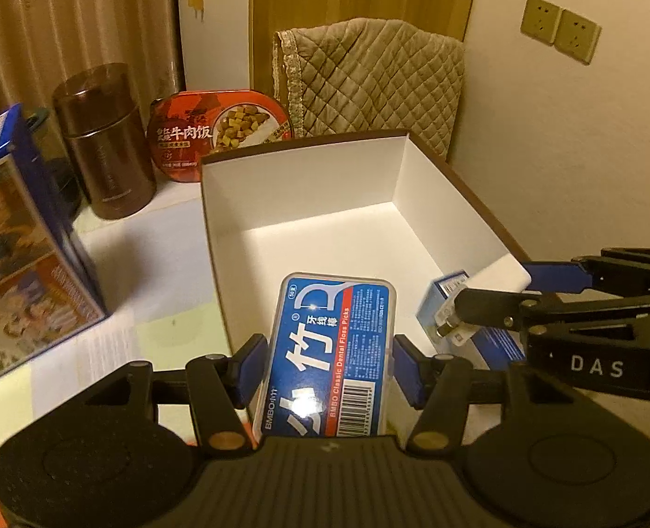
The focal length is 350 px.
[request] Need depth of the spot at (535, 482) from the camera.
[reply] Looks like 4.3 cm.
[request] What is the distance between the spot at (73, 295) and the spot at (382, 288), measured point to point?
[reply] roughly 29.5 cm
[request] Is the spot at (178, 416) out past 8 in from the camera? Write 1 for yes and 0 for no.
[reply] 1
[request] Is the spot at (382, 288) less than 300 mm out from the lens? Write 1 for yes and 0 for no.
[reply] 1
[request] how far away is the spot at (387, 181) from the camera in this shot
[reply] Looks like 43.5 cm.
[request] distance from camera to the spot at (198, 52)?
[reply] About 79.2 cm.
